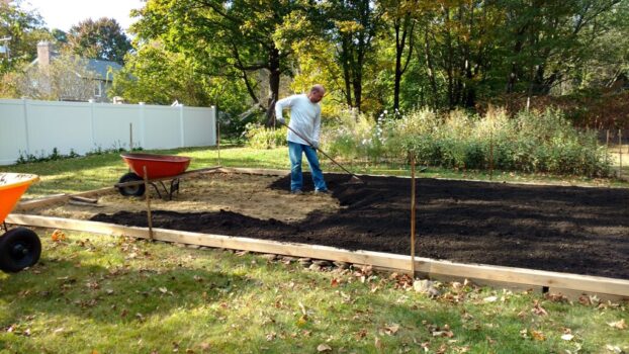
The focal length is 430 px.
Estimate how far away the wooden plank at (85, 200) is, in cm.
600.0
